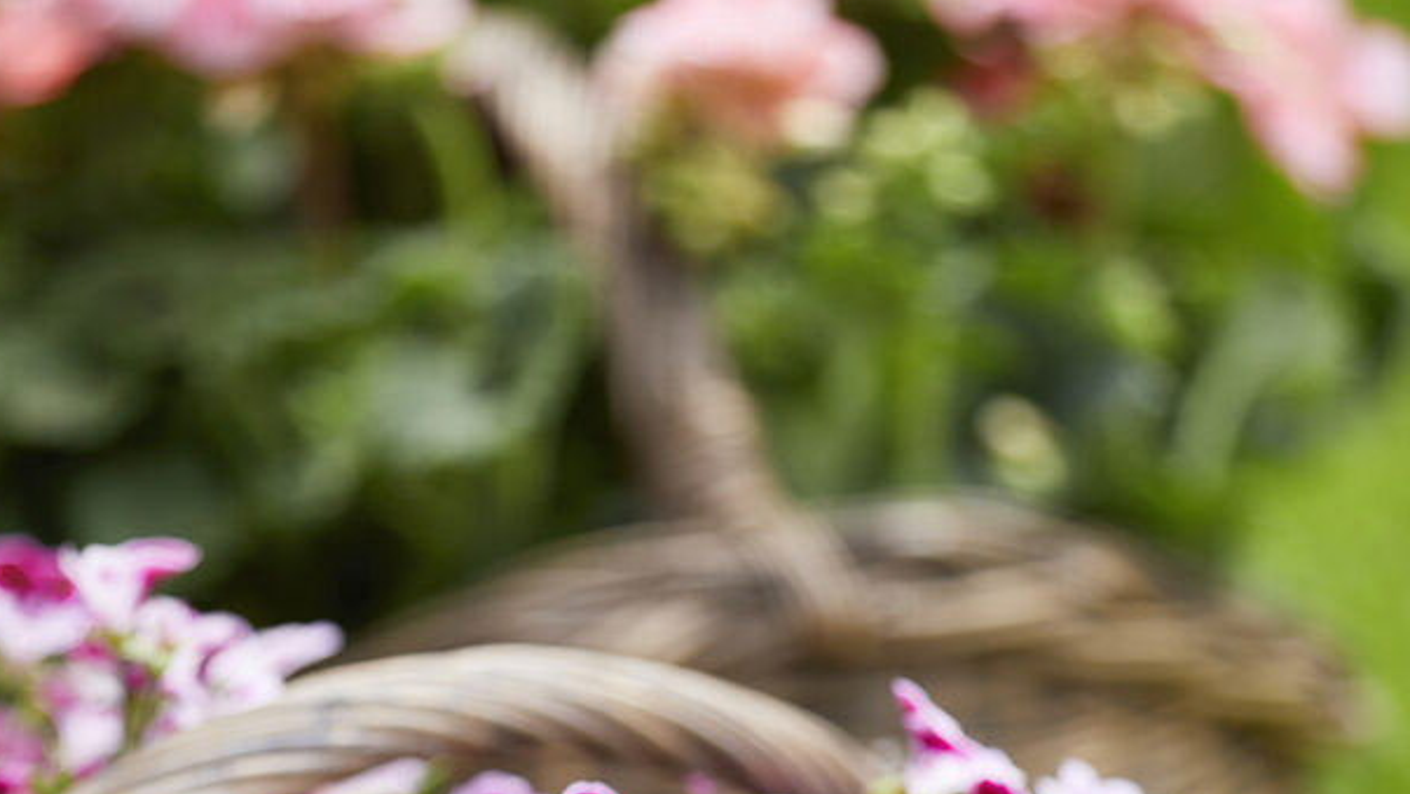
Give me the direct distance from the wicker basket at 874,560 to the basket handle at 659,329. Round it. 10cm
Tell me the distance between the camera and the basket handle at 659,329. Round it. 92cm
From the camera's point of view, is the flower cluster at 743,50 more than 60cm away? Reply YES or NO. YES
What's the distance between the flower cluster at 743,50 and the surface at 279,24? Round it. 13cm
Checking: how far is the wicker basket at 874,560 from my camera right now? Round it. 87cm
